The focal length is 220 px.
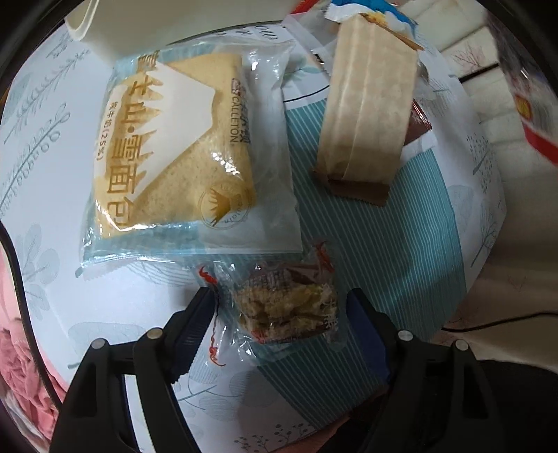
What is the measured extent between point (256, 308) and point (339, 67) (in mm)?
141

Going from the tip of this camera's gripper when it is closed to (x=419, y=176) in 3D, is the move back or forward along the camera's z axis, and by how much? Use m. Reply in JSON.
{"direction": "forward", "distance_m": 0.023}

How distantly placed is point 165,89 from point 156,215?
0.068m

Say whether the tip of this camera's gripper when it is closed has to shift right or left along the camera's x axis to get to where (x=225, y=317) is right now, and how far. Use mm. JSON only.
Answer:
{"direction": "left", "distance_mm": 32}

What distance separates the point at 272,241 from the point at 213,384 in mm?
111

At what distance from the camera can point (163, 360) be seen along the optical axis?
6.0 centimetres

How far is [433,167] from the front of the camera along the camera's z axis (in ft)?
0.519

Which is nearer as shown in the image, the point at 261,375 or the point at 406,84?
the point at 406,84

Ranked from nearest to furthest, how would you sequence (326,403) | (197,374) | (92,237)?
(92,237) < (197,374) < (326,403)

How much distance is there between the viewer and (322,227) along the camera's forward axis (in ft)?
0.441

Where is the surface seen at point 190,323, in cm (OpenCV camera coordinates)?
(-3.7, 3.8, 8.2)

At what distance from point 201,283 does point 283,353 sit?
0.238ft

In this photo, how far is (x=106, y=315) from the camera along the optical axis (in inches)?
4.14

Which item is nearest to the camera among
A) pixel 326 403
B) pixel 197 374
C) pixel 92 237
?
pixel 92 237

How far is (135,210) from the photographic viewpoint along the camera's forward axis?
3.43 inches

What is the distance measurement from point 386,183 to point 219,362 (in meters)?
0.165

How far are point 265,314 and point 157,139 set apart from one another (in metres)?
0.102

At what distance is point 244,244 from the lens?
0.113m

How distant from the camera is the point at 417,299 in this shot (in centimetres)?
15.8

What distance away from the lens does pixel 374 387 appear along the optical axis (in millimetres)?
153

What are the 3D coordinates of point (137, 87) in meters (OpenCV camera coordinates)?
(-0.079, -0.083, 0.079)

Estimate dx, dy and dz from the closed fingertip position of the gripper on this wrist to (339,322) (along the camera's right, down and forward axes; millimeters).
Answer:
(44, 26, 9)

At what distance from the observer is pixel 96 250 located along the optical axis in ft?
0.303

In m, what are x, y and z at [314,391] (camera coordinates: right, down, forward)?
(0.030, 0.126, 0.139)

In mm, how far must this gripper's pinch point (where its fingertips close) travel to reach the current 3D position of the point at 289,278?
29

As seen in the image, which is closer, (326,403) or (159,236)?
(159,236)

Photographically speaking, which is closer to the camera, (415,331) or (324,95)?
(324,95)
